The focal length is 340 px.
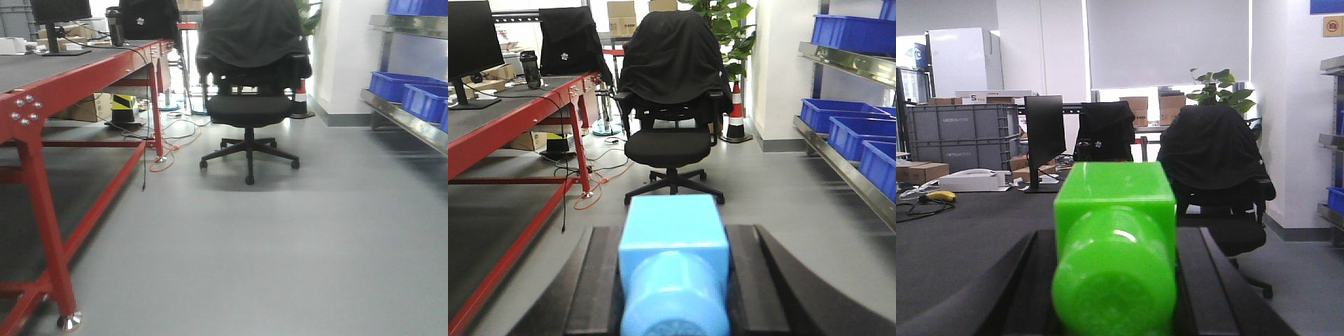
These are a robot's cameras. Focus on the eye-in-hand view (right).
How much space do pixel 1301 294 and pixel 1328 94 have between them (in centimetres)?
136.4

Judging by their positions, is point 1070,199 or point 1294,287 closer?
point 1070,199

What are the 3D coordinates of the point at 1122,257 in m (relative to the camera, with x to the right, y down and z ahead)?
(0.002, 0.023, 0.076)

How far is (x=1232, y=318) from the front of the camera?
2.76 inches

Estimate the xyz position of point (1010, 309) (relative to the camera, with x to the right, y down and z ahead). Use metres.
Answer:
(-0.023, 0.036, 0.080)

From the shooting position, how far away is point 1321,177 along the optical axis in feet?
8.22

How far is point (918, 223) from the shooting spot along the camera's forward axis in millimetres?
1254

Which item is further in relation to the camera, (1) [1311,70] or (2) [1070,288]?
(1) [1311,70]

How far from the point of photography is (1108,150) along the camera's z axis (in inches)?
93.83

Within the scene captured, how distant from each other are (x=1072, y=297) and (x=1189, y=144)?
2135 mm

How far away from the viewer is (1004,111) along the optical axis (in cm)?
198.1

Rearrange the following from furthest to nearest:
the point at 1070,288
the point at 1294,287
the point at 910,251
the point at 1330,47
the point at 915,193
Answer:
the point at 1330,47, the point at 1294,287, the point at 915,193, the point at 910,251, the point at 1070,288

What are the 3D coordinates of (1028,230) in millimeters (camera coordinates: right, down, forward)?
(-262, 246, 1092)

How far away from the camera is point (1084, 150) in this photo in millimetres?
1898

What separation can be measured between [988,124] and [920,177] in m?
0.44

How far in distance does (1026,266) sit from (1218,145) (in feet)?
7.00

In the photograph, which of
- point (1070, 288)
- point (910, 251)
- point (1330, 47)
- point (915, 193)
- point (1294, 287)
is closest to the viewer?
point (1070, 288)

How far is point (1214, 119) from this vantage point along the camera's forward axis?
2152 millimetres

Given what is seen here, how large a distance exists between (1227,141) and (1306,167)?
0.83 m

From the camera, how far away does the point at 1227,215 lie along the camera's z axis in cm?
204.3

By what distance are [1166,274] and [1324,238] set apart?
2987mm

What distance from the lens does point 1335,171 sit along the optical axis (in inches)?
96.28

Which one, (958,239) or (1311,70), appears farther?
(1311,70)
